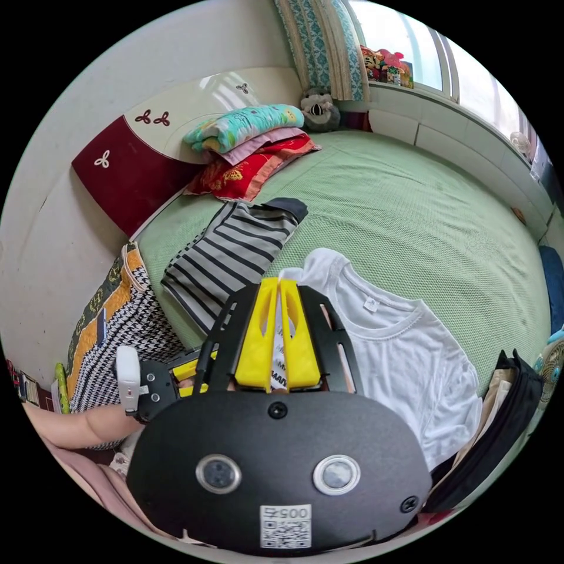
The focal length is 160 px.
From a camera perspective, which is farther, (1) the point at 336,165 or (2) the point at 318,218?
(1) the point at 336,165

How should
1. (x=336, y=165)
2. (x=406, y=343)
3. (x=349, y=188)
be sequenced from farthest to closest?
(x=336, y=165) > (x=349, y=188) > (x=406, y=343)

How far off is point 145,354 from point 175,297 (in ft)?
1.59

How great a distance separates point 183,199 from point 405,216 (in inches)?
40.08

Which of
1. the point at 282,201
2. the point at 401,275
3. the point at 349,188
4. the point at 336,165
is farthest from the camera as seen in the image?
the point at 336,165

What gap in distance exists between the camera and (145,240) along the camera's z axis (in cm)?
63.5

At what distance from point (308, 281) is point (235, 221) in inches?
11.33

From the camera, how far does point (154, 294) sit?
0.55 metres

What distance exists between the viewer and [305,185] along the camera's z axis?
0.58 metres

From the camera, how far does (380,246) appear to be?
1.256ft

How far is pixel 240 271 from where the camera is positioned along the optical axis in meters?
0.38

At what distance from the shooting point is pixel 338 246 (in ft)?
1.34

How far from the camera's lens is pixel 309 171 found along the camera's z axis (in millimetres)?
641

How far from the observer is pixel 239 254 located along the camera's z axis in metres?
0.39

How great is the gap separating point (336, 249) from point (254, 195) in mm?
430

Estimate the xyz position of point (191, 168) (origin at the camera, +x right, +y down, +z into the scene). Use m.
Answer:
(-0.506, -0.645, 0.688)

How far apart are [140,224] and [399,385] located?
119.5 cm

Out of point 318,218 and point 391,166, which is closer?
point 318,218

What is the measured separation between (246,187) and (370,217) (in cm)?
49.5

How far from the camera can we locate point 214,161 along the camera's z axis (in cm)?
67.5

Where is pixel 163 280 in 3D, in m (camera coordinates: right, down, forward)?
(-0.386, -0.017, 0.445)

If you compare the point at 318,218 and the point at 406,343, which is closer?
the point at 406,343

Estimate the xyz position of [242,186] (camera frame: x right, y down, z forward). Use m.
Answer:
(-0.172, -0.411, 0.601)
